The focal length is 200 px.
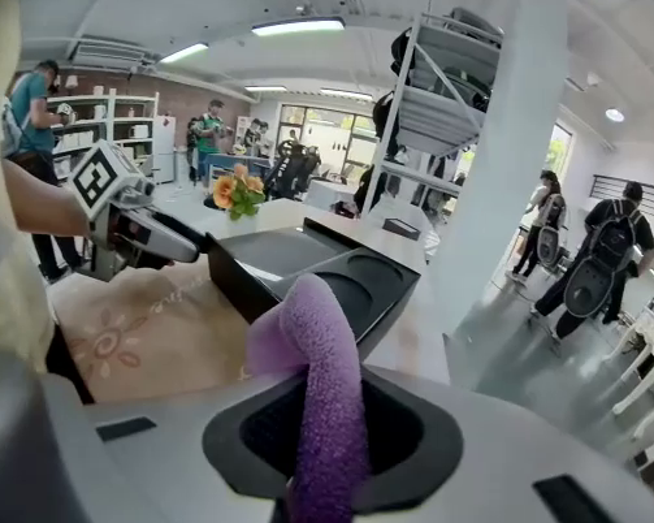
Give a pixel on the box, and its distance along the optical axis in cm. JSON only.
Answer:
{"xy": [311, 268], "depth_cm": 23.8}

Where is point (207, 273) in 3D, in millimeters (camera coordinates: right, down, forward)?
(-200, 19, 303)

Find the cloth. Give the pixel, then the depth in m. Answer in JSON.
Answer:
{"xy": [320, 385], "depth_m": 0.079}

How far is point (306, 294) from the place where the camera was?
0.109 m

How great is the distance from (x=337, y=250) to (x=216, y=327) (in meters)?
0.211

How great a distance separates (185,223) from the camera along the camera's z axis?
265 mm

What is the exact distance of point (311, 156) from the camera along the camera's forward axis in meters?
2.879

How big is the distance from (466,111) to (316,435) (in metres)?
1.245

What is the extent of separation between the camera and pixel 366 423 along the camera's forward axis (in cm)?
7.4

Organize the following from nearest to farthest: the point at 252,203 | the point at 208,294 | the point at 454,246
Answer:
the point at 208,294 → the point at 252,203 → the point at 454,246

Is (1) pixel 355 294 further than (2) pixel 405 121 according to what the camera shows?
No

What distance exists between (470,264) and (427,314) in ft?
2.204

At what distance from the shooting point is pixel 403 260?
20.63 inches

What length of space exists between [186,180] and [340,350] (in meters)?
5.236

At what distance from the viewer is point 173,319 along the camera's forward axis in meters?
0.212

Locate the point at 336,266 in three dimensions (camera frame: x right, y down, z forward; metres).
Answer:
(0.012, 0.006, 0.253)

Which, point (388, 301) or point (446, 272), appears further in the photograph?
point (446, 272)

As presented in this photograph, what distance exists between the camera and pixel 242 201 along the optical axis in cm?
35.8

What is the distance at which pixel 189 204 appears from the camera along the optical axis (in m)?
2.669
